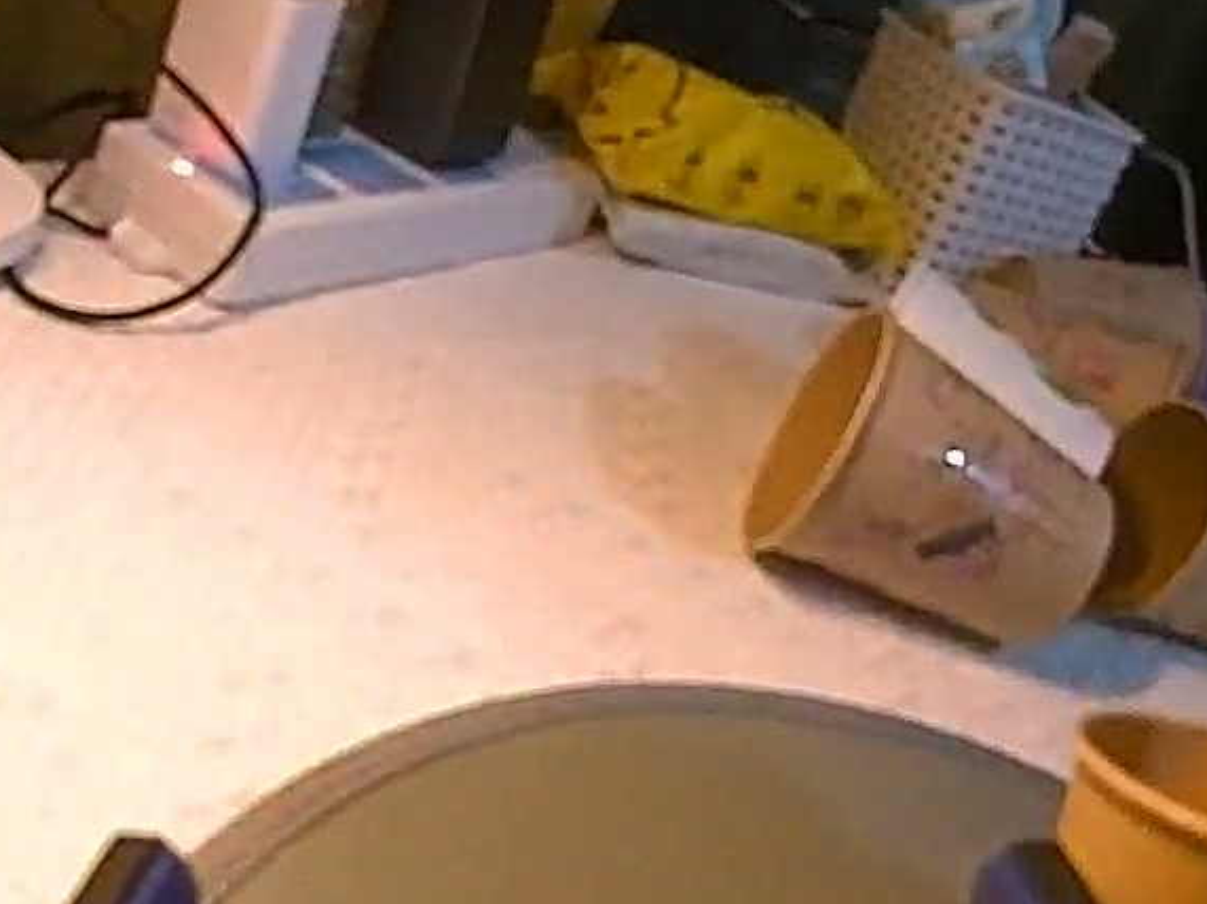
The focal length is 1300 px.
Check whether the width of the paper cup located at (905,486) is under 30 millimetres. (Y/N)
N
What is the real-world size of the paper cup located at (905,486) at its longest?
97 millimetres
Where along the depth axis is the paper cup located at (905,486), counting from the camera?
308 millimetres
